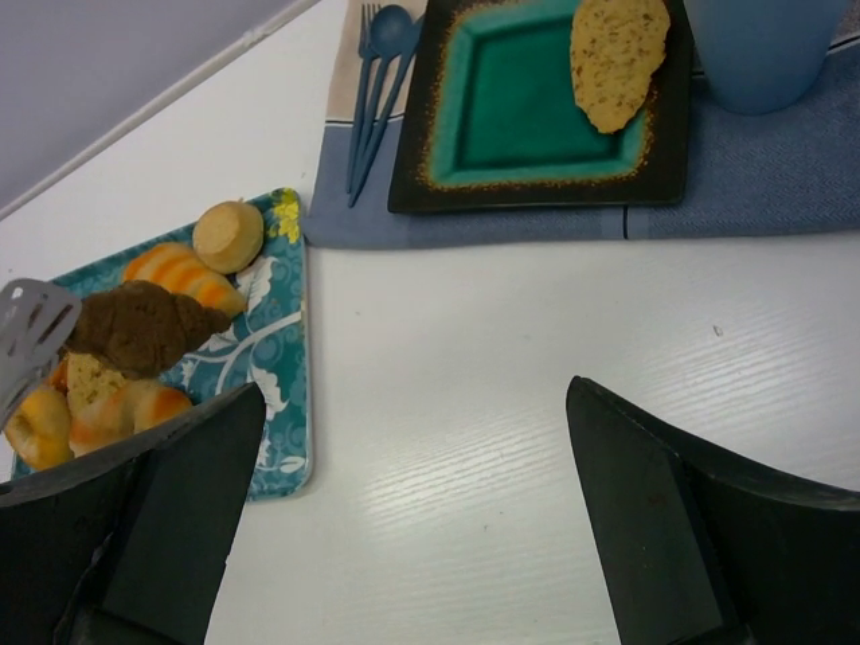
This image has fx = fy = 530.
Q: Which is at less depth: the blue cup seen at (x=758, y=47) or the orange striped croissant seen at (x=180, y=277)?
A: the blue cup
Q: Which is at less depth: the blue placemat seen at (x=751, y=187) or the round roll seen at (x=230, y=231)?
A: the blue placemat
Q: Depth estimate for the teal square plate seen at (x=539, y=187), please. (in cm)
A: 35.8 centimetres
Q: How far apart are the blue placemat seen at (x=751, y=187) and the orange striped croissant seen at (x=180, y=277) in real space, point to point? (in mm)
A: 436 millimetres
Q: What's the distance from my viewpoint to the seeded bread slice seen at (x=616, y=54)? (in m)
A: 0.345 metres
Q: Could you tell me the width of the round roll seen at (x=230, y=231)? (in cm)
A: 6.5 centimetres
